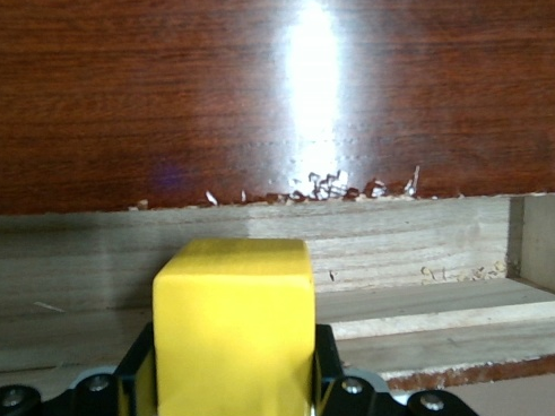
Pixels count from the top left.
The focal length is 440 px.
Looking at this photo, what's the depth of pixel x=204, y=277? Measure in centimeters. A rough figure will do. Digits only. 13
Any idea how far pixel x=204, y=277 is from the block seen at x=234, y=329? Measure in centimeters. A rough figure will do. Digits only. 2
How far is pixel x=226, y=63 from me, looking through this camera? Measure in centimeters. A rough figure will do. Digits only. 13
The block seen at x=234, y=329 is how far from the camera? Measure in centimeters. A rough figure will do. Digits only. 13
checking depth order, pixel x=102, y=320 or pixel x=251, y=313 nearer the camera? pixel x=251, y=313
